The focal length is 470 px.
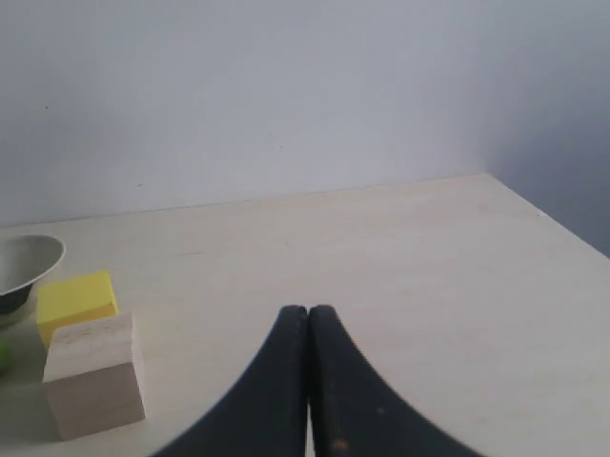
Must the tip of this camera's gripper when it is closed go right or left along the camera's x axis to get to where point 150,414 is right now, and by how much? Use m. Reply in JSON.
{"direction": "left", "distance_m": 0.121}

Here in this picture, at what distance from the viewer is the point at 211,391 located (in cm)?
38.6

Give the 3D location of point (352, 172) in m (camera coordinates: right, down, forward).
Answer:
(0.074, -0.056, 0.712)

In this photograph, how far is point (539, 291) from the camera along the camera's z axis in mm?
479

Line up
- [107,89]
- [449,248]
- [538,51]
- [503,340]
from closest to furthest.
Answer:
[503,340] → [449,248] → [107,89] → [538,51]

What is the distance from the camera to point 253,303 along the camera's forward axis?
0.487 metres

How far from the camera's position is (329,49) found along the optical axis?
61.9 centimetres

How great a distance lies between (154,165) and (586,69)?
635 mm

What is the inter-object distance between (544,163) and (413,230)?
305mm

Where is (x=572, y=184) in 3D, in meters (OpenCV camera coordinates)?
(0.444, -0.042, 0.784)

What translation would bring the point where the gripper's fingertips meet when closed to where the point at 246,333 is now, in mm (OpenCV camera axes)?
(-56, 84, 326)

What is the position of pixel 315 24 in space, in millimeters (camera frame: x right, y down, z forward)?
(16, -236, 601)

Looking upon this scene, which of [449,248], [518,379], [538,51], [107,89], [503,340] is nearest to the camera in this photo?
[518,379]

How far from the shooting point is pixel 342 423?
69 millimetres

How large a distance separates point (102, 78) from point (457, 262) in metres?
0.486

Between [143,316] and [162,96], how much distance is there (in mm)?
292

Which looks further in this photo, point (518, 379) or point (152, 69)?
point (152, 69)

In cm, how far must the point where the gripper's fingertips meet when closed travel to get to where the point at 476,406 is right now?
29.6

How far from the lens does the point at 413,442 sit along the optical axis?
64 mm

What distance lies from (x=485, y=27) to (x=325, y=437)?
0.674m

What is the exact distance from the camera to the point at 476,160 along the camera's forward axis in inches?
28.90

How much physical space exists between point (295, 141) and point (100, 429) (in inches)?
17.18

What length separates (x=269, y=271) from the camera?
537 mm

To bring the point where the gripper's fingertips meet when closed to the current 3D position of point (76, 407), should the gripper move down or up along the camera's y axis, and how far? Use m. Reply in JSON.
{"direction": "down", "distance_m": 0.109}

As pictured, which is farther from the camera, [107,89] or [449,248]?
[107,89]

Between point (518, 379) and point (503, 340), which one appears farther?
point (503, 340)

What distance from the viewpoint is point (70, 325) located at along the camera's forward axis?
378mm
